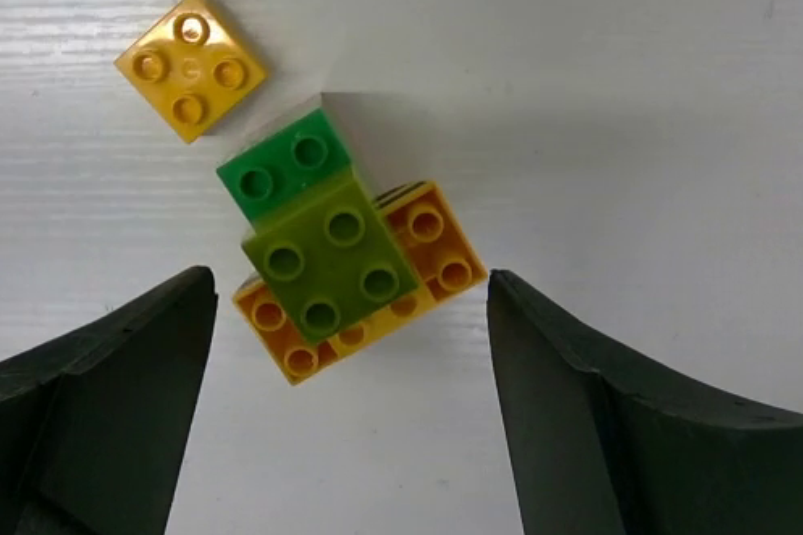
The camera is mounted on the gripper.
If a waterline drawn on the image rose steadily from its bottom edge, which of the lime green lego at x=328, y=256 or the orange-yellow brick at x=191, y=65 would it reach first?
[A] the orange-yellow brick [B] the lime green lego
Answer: [B]
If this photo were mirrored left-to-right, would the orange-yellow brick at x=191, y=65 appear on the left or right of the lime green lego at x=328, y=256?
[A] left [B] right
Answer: [B]
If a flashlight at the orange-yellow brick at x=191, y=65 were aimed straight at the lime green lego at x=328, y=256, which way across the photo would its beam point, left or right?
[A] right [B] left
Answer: [A]
